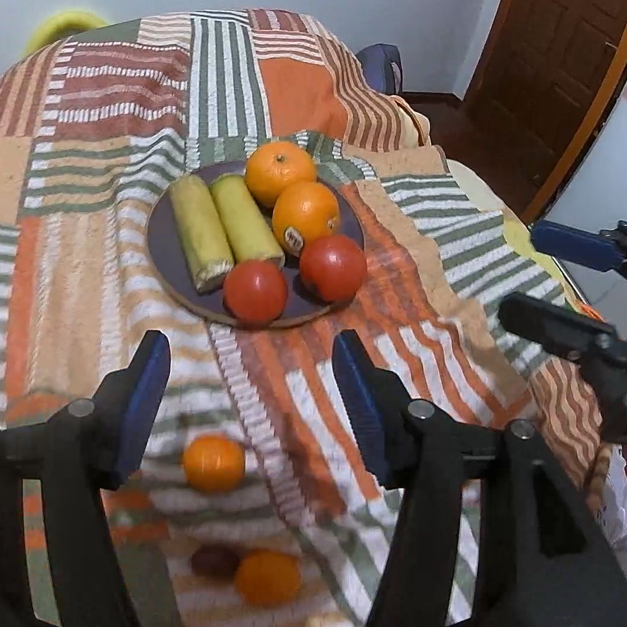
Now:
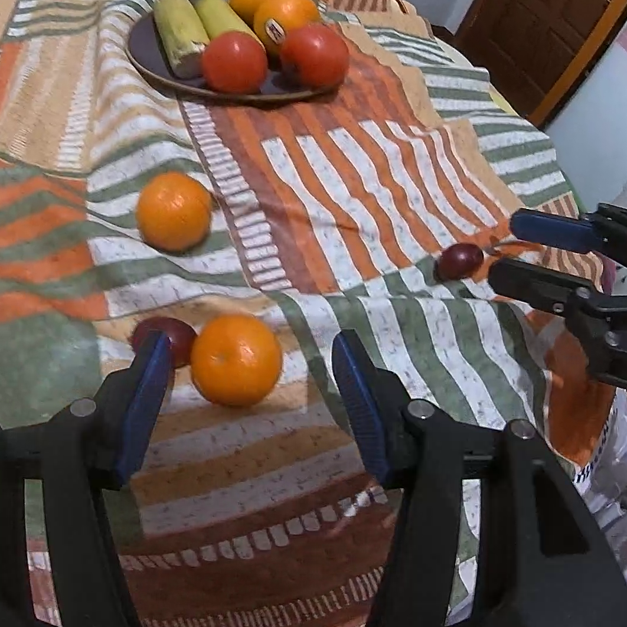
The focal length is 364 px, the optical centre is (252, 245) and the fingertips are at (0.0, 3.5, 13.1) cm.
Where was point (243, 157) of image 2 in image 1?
[269, 396]
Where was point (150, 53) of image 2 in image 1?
[173, 263]
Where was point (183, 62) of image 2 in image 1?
[206, 283]
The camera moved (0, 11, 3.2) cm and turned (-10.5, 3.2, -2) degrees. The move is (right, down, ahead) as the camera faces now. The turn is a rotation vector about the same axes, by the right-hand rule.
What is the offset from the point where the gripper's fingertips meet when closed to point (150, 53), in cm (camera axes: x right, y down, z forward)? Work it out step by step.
In image 1: (173, 263)
Lens distortion: too large to triangulate
Depth: about 25.2 cm
Right of the camera: about -8.1 cm
Down from the camera: about -15.3 cm
From the fingertips = (right, down, depth) - fingertips = (-8.1, -15.3, 25.2) - (0.0, 3.5, 13.1) = (-8.1, -18.8, 12.1) cm
Between the fingers? no
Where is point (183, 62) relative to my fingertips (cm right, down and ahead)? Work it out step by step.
In image 1: (206, 283)
Lens distortion: too large to triangulate
Depth: about 23.3 cm
Right of the camera: about -5.0 cm
Down from the camera: about -13.1 cm
From the fingertips = (right, down, depth) - fingertips = (-5.0, -13.1, 23.3) - (0.0, 3.5, 13.1) = (-5.0, -16.6, 10.2) cm
Between the fingers? no
